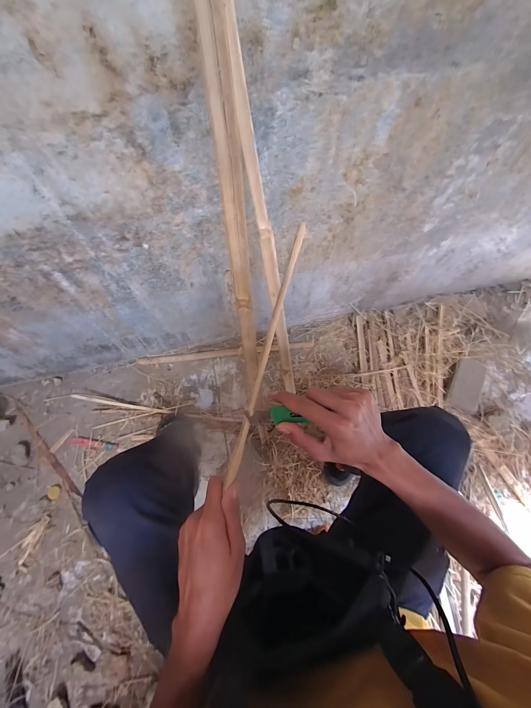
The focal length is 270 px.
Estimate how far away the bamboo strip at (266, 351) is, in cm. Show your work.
Edge pixels: (303, 222), (227, 487)
Actual size ≈ 31.5 cm
Size in pixels = √((303 − 227)² + (487 − 222)²) = 276 px
Depth = focal length × actual size ÷ size in pixels = 270 × 31.5 ÷ 276 = 30.8 cm
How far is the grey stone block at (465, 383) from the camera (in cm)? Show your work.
Edge pixels: (473, 358), (459, 411)
Actual size ≈ 19.4 cm
Size in pixels = √((473 − 459)² + (411 − 358)²) = 55 px
Depth = focal length × actual size ÷ size in pixels = 270 × 19.4 ÷ 55 = 95.2 cm
